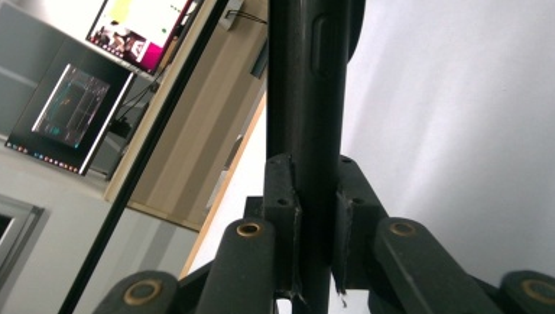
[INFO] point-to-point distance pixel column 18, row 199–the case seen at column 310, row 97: 146.7 centimeters
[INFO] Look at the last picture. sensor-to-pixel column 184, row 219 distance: 147.9 centimeters
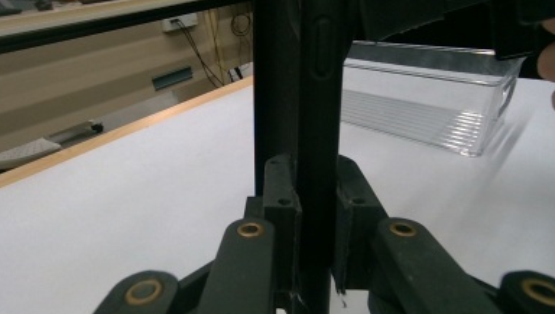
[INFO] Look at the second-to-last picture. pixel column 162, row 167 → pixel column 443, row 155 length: 137.9 centimeters
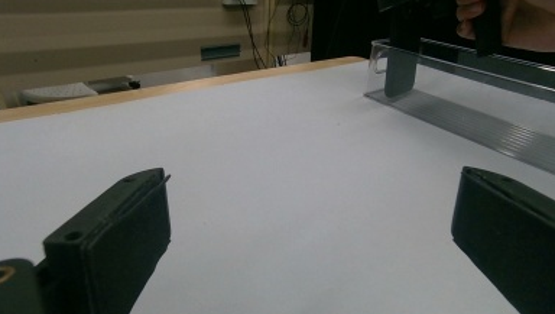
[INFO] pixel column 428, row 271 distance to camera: 19.1 centimeters
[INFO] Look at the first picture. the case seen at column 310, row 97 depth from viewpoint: 7.8 centimeters
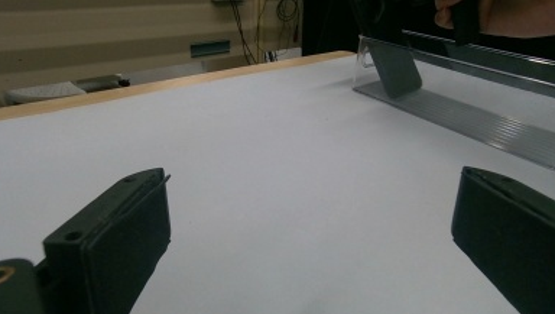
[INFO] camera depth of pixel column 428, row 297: 17.1 centimeters
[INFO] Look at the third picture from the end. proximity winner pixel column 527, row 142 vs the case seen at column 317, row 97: the case seen at column 317, row 97
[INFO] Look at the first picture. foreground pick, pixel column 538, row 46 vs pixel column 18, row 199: pixel column 538, row 46
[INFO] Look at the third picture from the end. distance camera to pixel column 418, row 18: 15.4 centimeters
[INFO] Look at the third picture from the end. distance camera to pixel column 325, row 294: 8.9 centimeters
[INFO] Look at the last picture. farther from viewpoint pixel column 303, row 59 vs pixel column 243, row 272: pixel column 303, row 59
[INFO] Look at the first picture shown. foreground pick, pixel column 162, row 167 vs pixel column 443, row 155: pixel column 443, row 155
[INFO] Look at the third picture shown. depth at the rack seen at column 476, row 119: 34.1 centimeters
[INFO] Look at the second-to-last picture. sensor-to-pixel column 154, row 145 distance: 30.1 centimeters
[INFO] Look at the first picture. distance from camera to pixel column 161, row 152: 141.0 centimeters
